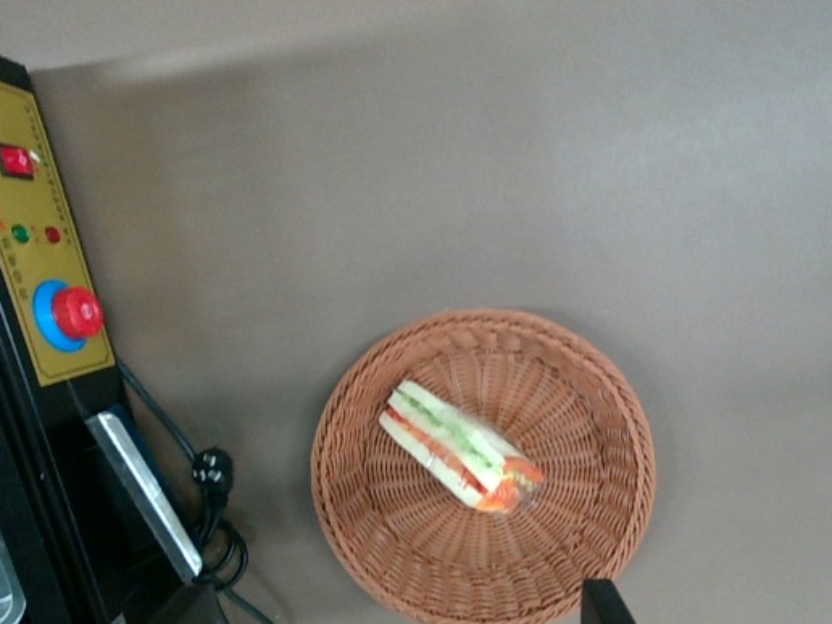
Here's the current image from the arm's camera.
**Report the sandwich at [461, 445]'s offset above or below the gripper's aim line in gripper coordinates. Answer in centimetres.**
5.0 centimetres down

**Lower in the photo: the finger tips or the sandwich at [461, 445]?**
the finger tips

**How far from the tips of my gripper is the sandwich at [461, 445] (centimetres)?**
31.8 centimetres

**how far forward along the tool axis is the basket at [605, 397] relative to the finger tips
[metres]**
0.368 metres

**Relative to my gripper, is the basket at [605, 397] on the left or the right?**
right

